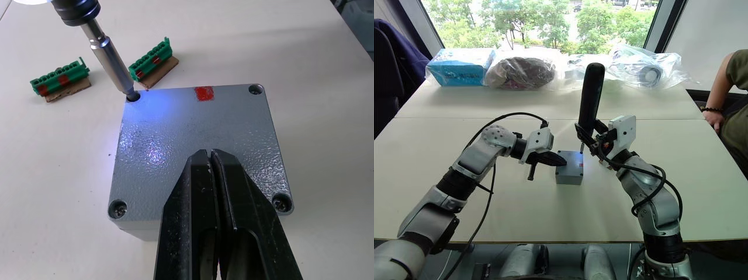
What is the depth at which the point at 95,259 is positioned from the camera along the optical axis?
0.137m

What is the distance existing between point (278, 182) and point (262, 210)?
1.38 inches

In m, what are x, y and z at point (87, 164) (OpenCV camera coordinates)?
(-0.074, 0.019, 0.171)

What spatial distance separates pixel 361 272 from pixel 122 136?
0.149m

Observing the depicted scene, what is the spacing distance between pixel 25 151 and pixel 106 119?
0.067 metres

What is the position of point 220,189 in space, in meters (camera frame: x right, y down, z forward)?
(0.011, 0.017, 0.079)

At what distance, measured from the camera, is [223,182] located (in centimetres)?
7.8

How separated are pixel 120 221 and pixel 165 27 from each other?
22.2 centimetres

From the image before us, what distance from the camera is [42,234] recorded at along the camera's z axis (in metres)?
0.147

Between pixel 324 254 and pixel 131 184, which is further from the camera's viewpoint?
pixel 324 254

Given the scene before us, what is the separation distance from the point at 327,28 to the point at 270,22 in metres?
0.058

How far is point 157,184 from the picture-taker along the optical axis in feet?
0.336

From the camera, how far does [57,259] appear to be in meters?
0.139

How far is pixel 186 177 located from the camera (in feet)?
0.268

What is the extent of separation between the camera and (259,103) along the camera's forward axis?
121 millimetres

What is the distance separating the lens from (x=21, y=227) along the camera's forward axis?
150 mm

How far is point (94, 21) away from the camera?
89mm

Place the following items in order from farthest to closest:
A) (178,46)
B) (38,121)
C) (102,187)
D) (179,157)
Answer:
(178,46), (38,121), (102,187), (179,157)

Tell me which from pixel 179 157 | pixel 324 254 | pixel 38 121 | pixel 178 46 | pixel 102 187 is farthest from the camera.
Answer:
pixel 178 46

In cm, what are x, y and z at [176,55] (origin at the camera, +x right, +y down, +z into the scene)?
(-1.1, -8.3, 22.9)

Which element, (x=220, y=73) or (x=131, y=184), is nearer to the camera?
(x=131, y=184)

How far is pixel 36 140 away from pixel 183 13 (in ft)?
0.666

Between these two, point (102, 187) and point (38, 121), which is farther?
point (38, 121)
